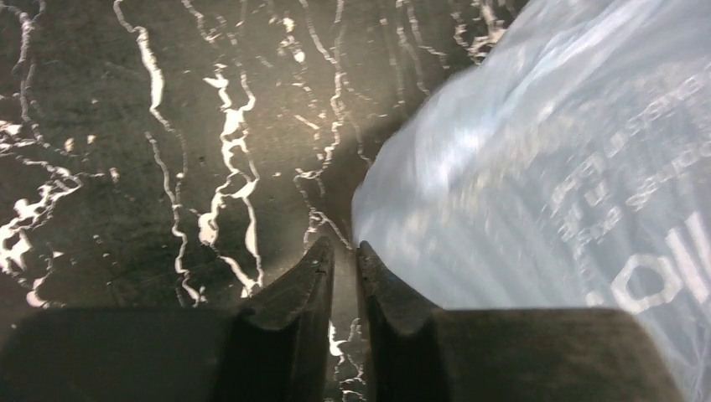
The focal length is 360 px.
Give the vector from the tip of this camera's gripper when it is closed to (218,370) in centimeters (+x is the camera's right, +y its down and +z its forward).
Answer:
(-0.9, -0.3, -11.7)

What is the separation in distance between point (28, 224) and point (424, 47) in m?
0.284

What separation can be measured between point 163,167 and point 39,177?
66 millimetres

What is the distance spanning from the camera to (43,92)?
20.6cm

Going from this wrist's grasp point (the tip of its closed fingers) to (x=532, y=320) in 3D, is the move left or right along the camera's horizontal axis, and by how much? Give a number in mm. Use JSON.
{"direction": "right", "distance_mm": 20}

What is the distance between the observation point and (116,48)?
0.706ft

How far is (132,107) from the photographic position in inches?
8.63

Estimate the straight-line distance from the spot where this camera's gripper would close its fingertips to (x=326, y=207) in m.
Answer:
0.110

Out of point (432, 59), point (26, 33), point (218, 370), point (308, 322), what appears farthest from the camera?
point (432, 59)

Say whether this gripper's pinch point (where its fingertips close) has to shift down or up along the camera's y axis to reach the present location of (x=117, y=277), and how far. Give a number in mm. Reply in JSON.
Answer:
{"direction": "down", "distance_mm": 27}

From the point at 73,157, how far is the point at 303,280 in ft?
0.638

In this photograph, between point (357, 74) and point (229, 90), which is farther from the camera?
point (357, 74)

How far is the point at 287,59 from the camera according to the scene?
0.244 meters

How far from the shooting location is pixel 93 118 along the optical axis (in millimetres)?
214

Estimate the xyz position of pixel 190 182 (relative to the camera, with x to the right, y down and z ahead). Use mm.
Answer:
(-101, -14, 231)

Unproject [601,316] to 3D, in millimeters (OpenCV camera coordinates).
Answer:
(24, 10, 33)

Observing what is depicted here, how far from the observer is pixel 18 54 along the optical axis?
0.202 m

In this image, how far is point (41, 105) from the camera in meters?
0.206

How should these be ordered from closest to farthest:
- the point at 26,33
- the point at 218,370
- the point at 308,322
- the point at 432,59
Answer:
the point at 218,370 < the point at 308,322 < the point at 26,33 < the point at 432,59

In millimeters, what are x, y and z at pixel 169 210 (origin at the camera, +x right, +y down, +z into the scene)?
(-113, 4, 228)

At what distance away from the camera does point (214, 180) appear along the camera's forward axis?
0.771 ft

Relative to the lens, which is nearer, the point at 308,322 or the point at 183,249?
the point at 308,322

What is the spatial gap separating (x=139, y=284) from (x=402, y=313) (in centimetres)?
20.9

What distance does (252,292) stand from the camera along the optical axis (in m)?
0.246

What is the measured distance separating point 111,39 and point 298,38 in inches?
4.48

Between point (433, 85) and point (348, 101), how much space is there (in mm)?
70

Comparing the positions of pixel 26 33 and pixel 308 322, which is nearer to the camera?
pixel 308 322
